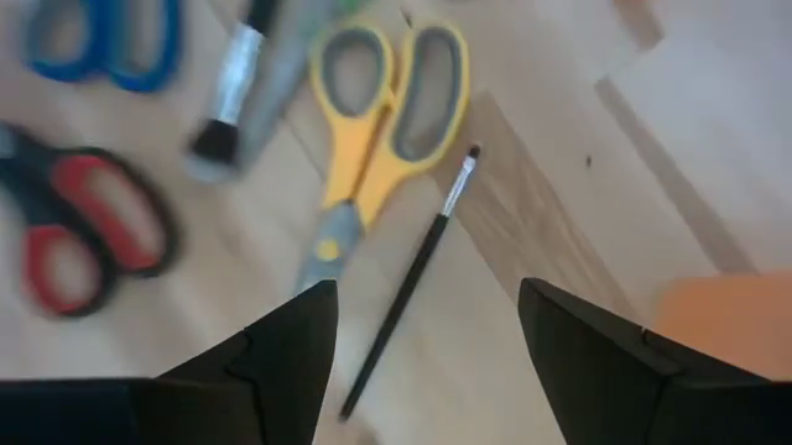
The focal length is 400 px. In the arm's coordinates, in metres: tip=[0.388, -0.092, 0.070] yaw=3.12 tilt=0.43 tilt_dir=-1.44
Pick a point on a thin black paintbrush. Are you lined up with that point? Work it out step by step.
Thin black paintbrush: pixel (408, 283)
Spot straight below the gripper: (432, 279)
Offset right in the picture ≈ -0.011 m
Offset up in the picture ≈ -0.002 m
Picture right, in the arm's axes = (cos(yaw), sin(yaw)) = (cos(3.12), sin(3.12)) = (-1.000, 0.022)
Picture up, in the arm's axes = (-sin(yaw), cos(yaw)) = (-0.022, -1.000)
Move = offset right · picture right + offset up · picture up = -0.011 · (-1.000, 0.022) + (-0.002) · (-0.022, -1.000) = (0.011, 0.002) m
New position = tip + move = (0.388, -0.092) + (0.011, 0.002) = (0.399, -0.090) m
Distance to move = √(0.011² + 0.002²) = 0.011 m
Lined up (within 0.02 m)? 0.011 < 0.02, so yes
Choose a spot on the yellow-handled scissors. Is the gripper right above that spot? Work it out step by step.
Yellow-handled scissors: pixel (366, 140)
Spot straight below the gripper: (432, 279)
Offset right in the picture ≈ -0.029 m
Offset up in the picture ≈ 0.064 m
Picture right, in the arm's axes = (cos(yaw), sin(yaw)) = (cos(3.12), sin(3.12)) = (-1.000, 0.022)
Picture up, in the arm's axes = (-sin(yaw), cos(yaw)) = (-0.022, -1.000)
Move = offset right · picture right + offset up · picture up = -0.029 · (-1.000, 0.022) + 0.064 · (-0.022, -1.000) = (0.028, -0.065) m
New position = tip + move = (0.388, -0.092) + (0.028, -0.065) = (0.416, -0.157) m
Distance to move = √(0.028² + (-0.065)²) = 0.071 m
Lined up (within 0.02 m)? 0.071 ≥ 0.02, so no
